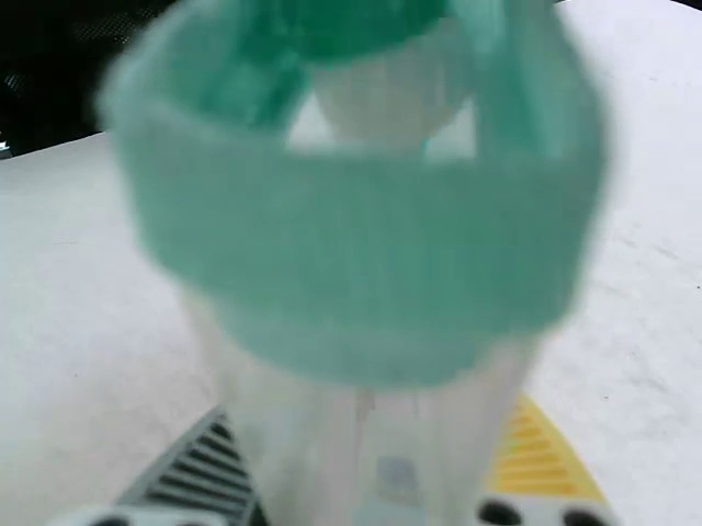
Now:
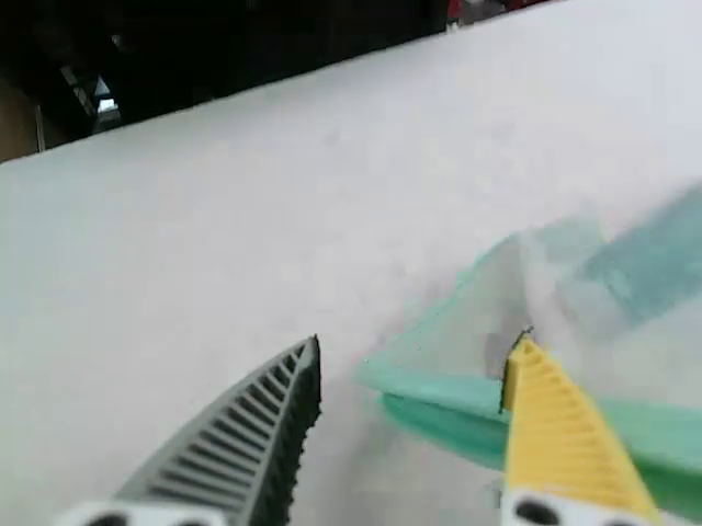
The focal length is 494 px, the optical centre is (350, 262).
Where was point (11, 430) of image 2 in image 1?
out of view
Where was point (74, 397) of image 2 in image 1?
out of view
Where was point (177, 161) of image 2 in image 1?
[80, 206]
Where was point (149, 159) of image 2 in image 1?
[50, 205]
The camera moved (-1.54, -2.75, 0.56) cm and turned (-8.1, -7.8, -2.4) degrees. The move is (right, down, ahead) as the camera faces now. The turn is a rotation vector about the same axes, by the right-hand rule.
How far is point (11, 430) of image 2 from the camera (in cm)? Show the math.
Match in image 1: out of view, so can't triangulate
Estimated depth: about 27.4 cm
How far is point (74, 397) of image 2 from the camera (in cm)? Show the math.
Match in image 1: out of view, so can't triangulate
Estimated depth: about 28.1 cm
